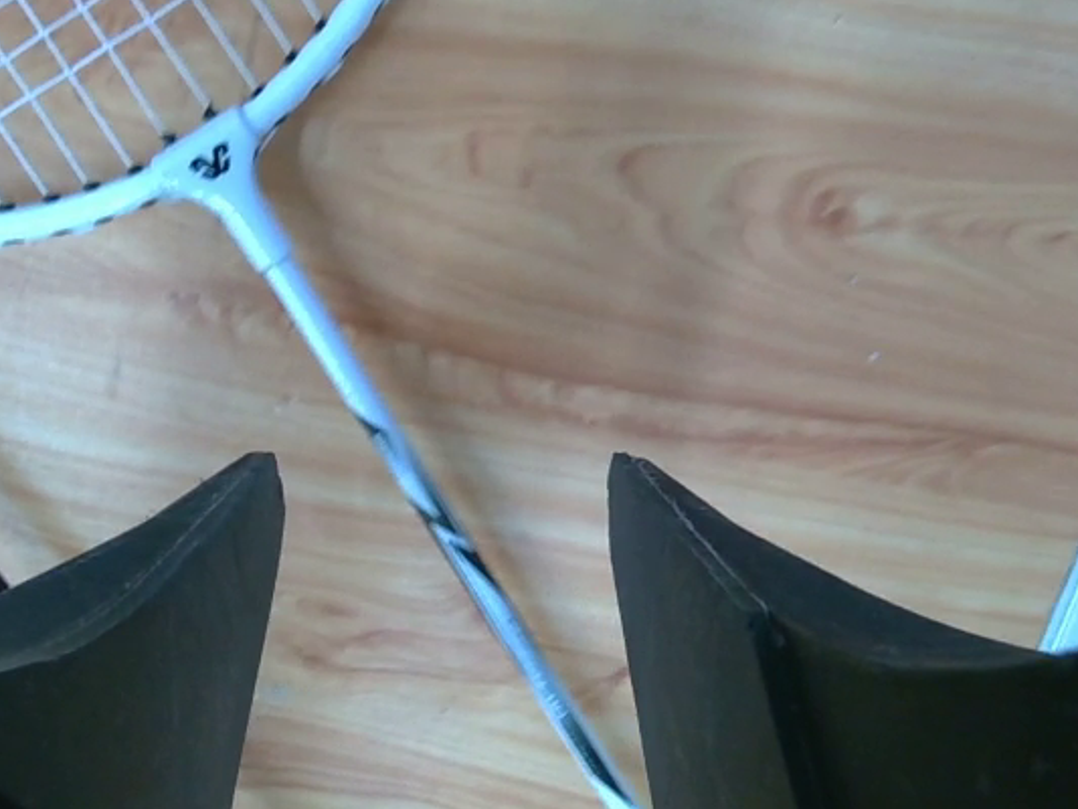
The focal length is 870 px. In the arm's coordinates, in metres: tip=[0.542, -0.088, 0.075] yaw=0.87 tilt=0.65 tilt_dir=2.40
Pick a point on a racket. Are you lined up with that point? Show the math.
Racket: pixel (63, 47)
Spot straight below the gripper: (414, 397)
Gap right in the image ≈ -0.072 m
Gap up in the image ≈ 0.078 m
Image right, in the arm's axes = (cos(yaw), sin(yaw)) = (cos(0.87), sin(0.87)) = (0.645, 0.764)
Image up, in the arm's axes = (-sin(yaw), cos(yaw)) = (-0.764, 0.645)
Move = gap right × image right + gap up × image up = -0.072 × (0.645, 0.764) + 0.078 × (-0.764, 0.645) = (-0.106, -0.005) m
Target = tip + move = (0.542, -0.088) + (-0.106, -0.005) = (0.436, -0.093) m
Length of the move = √((-0.106)² + (-0.005)²) = 0.106 m
Lined up (within 0.02 m)? 0.106 ≥ 0.02, so no
